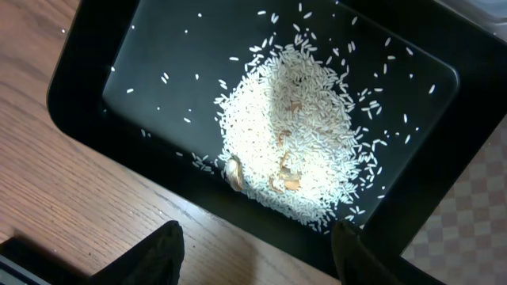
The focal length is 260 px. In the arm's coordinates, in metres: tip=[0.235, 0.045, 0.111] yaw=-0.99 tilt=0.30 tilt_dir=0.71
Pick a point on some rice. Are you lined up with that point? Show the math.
Rice: at (289, 142)
Spot straight below the gripper: (260, 162)
Gap right in the image ≈ 0.023 m
Gap up in the image ≈ 0.017 m
Image right, in the arm's axes = (cos(yaw), sin(yaw)) = (cos(-0.99), sin(-0.99)) = (0.549, -0.836)
Image up, in the arm's axes = (-sin(yaw), cos(yaw)) = (0.836, 0.549)
Move = gap right · image right + gap up · image up = 0.023 · (0.549, -0.836) + 0.017 · (0.836, 0.549) = (0.027, -0.010) m
New position = tip + move = (0.235, 0.045) + (0.027, -0.010) = (0.262, 0.035) m
Length of the move = √(0.027² + (-0.010)²) = 0.029 m
Lined up (within 0.02 m)? 0.029 ≥ 0.02, so no
